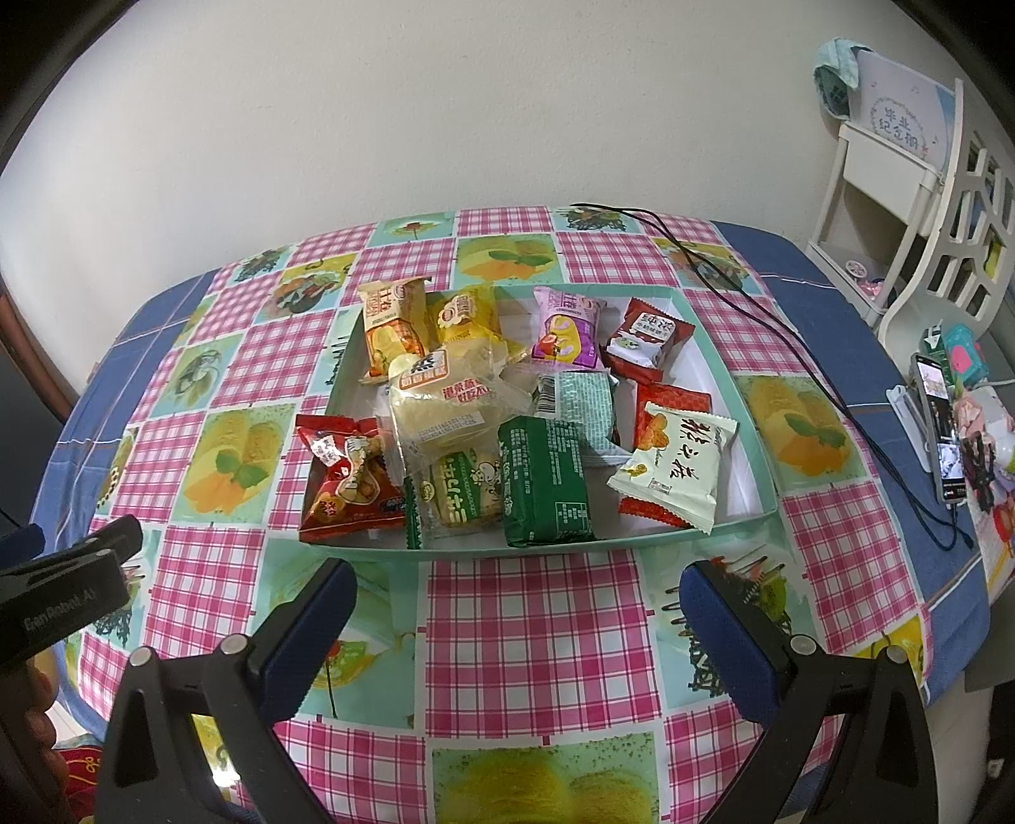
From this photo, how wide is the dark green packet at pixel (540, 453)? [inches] 1.8 in.
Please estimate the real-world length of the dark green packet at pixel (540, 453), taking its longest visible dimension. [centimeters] 6.9 cm.
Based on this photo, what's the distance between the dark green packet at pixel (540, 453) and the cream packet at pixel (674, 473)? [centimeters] 7.9 cm.
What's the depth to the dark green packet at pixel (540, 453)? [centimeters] 20.9 cm.
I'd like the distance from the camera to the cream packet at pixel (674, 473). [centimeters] 21.1 cm.
